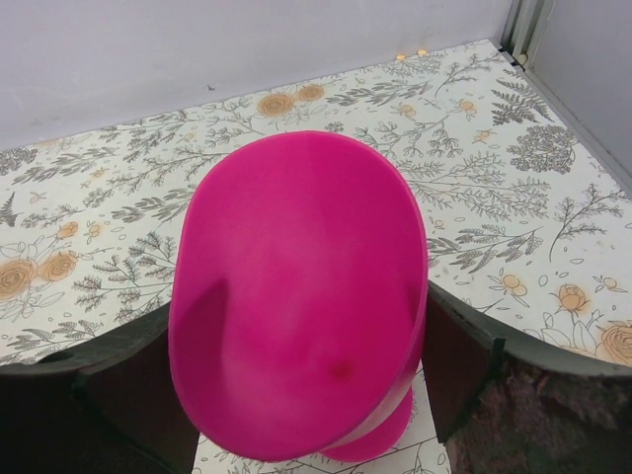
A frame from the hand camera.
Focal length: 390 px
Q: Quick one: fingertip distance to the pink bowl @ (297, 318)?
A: The gap is 15 mm.
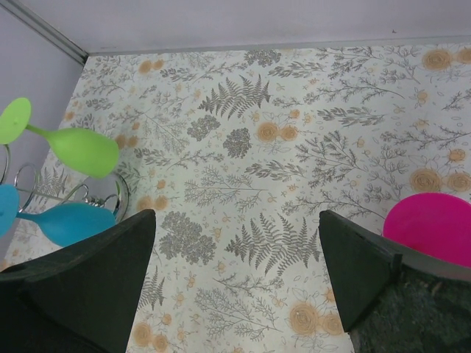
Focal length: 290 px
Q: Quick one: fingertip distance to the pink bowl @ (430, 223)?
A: The gap is 205 mm.
